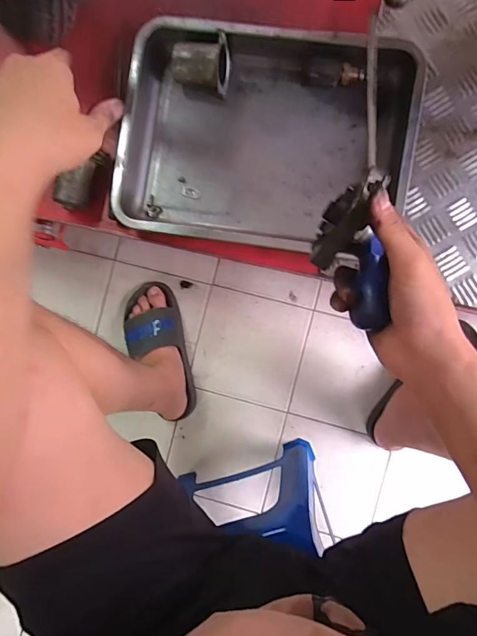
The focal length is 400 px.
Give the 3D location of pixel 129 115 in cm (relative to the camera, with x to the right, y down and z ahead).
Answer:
(-15.1, -28.1, 55.8)

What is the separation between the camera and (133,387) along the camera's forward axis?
0.555 m

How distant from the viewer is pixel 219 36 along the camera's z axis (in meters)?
0.525

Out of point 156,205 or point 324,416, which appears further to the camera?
point 324,416

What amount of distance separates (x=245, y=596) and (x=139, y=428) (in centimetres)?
40.9

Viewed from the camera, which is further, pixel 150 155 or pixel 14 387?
pixel 150 155

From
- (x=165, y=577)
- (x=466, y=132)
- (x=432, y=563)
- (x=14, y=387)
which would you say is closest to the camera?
(x=14, y=387)

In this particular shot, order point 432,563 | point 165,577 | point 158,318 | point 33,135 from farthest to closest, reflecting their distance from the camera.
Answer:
point 158,318 > point 165,577 > point 432,563 > point 33,135

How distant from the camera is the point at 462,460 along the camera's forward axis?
0.275 m

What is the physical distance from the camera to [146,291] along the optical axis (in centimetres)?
76.8

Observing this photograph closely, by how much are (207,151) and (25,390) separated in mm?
443

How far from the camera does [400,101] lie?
0.546 m

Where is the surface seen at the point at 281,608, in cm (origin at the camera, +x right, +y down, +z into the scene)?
(3.8, 25.6, 35.5)

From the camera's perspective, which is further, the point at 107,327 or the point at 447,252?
the point at 107,327

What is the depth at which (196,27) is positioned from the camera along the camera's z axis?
0.547 meters

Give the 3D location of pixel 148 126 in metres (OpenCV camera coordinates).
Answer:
(-0.131, -0.278, 0.585)

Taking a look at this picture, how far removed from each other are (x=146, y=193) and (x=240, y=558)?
19.12 inches

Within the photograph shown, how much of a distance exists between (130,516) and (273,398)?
419mm

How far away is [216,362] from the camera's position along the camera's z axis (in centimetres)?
77.3

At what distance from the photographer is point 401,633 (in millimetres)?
344

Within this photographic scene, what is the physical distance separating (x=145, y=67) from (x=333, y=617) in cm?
68.9

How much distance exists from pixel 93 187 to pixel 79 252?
23.7cm

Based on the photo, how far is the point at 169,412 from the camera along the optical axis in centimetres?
70.7
